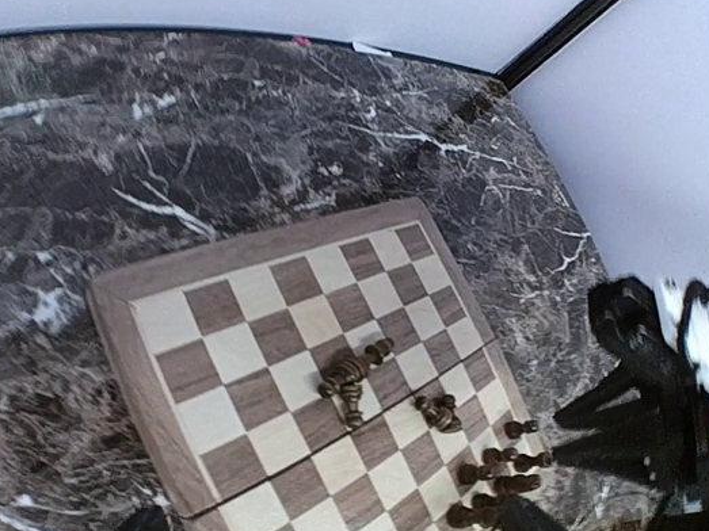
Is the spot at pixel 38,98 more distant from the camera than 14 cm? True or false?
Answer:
true
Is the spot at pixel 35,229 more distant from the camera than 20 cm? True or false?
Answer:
true
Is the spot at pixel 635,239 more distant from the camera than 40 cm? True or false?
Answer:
true
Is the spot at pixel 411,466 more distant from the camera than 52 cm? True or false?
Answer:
false
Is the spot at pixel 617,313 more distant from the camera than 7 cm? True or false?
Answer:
true
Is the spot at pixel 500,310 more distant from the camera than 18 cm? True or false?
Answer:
true
